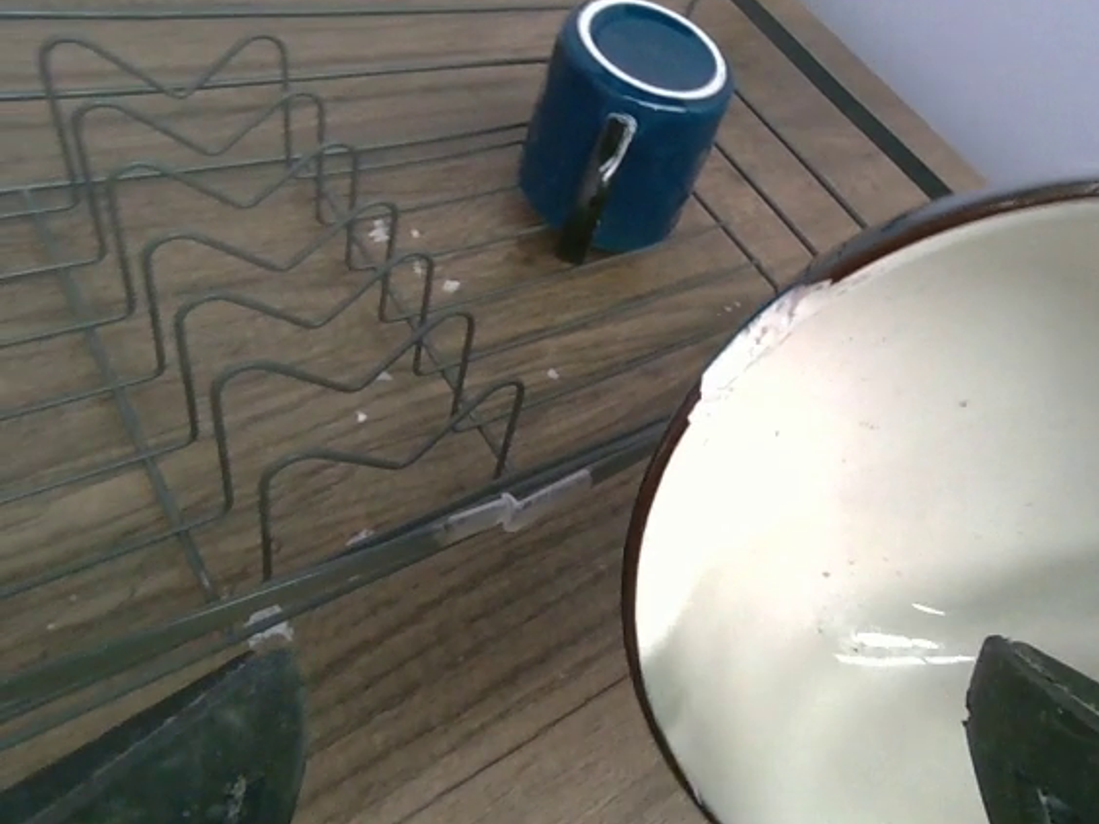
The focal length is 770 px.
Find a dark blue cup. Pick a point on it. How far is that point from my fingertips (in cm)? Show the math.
Where the fingertips would meet: pixel (636, 691), depth ≈ 9.5 cm
Dark blue cup: pixel (634, 100), depth ≈ 32.3 cm
Ahead = object depth − fingertip depth = 32.3 − 9.5 = 22.8 cm
Right of the fingertips ≈ 0.1 cm
Down from the fingertips ≈ -16.8 cm
Straight-line distance = √(ahead² + right² + down²) = √(22.8² + 0.1² + (-16.8)²) = 28.3 cm
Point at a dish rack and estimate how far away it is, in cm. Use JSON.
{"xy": [304, 357], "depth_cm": 31.6}
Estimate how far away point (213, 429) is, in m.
0.28
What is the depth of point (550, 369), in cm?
35.7
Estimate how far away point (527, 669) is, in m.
0.28
